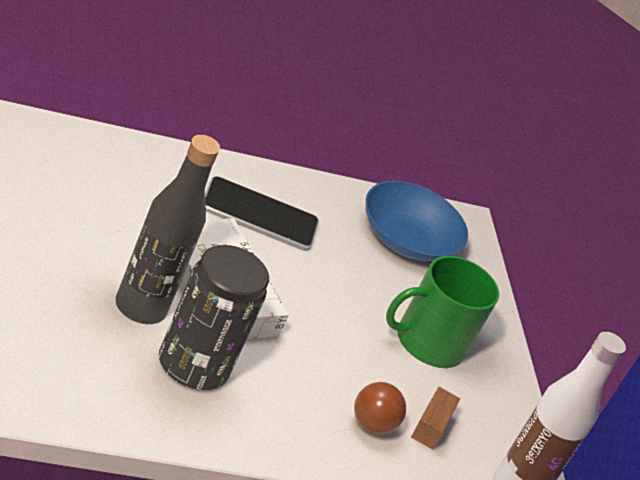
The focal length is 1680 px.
### Tell me how far into the scene the block at [435, 418] sits, measured from the camera.
6.0 ft

### Tell me how far into the scene the bottle at [562, 417] sits, measured from the camera.
5.7 ft

### Tell me how far into the scene the ball at [380, 408] sits, measured from the camera.
5.8 ft

### Tell me how far into the scene pixel [232, 138] sits, measured from the camera.
10.9 ft

